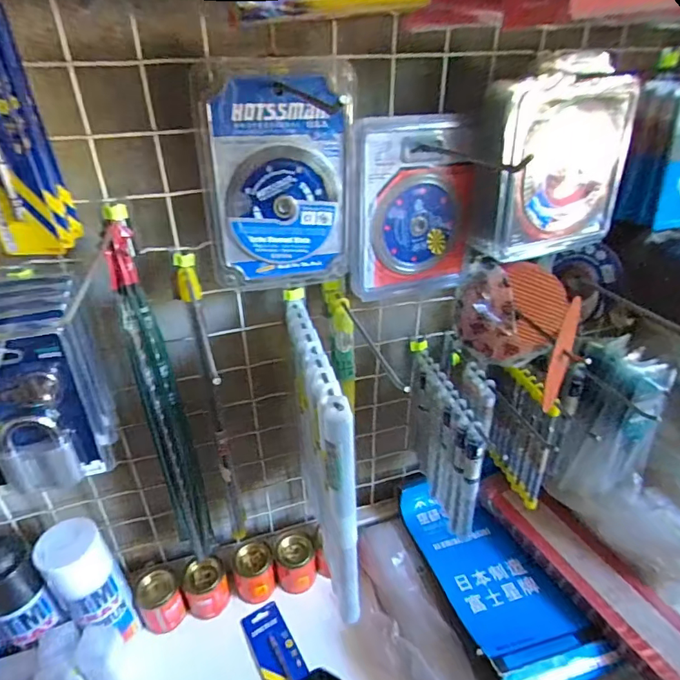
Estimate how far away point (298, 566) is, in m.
0.612
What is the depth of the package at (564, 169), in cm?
45.0
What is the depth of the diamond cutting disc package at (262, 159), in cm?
42.3
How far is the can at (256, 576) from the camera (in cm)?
63.7
